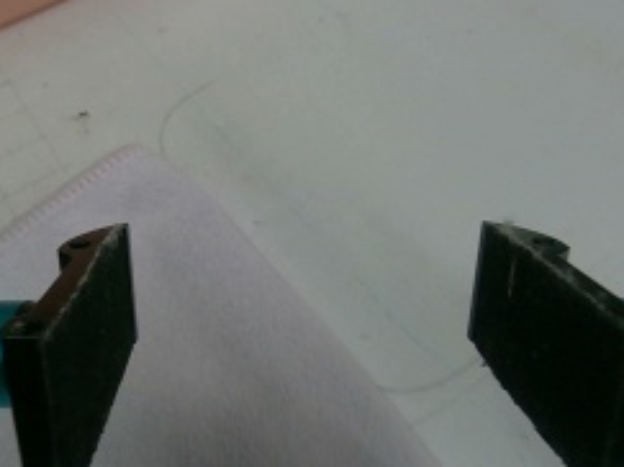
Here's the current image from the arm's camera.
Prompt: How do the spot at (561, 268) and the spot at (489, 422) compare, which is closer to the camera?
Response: spot at (561, 268)

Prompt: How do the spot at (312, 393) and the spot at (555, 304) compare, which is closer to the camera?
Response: spot at (555, 304)

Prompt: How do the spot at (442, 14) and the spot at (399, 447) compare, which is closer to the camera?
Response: spot at (399, 447)

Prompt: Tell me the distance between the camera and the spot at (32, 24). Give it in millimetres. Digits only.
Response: 243

